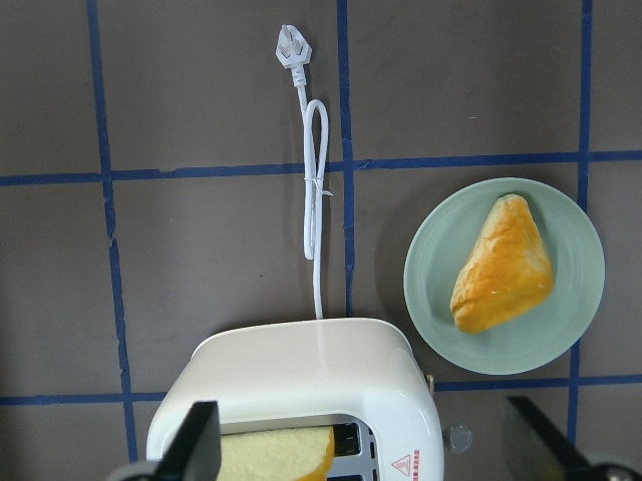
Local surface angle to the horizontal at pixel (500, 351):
22°
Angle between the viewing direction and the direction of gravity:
8°
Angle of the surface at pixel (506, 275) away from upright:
82°
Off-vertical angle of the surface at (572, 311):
61°
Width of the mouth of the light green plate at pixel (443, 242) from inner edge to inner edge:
0.188 m
